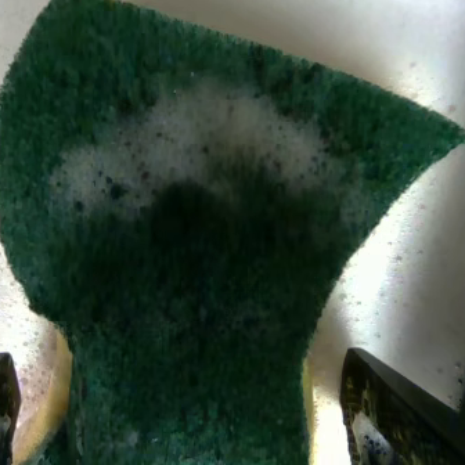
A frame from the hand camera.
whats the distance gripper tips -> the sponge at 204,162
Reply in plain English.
Straight-line range from the fingertips to the sponge at 204,162: 4.6 centimeters.
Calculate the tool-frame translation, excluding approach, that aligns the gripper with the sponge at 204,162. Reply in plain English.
The sideways and vertical offset from the gripper's axis to the sponge at 204,162 is 0.5 centimeters to the right and 4.6 centimeters up.
